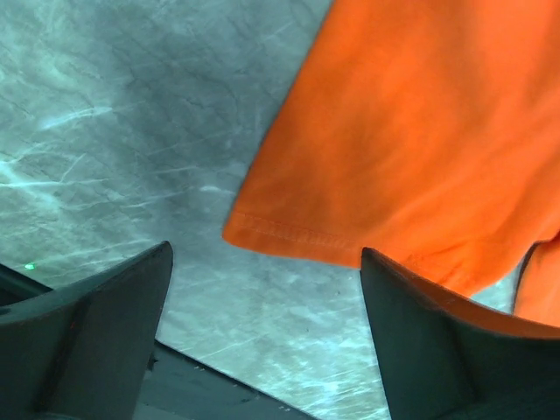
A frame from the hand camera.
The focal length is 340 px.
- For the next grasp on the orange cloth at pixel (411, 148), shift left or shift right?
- From what I can see, right.
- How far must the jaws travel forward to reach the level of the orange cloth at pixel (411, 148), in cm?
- Approx. 3.2 centimetres.
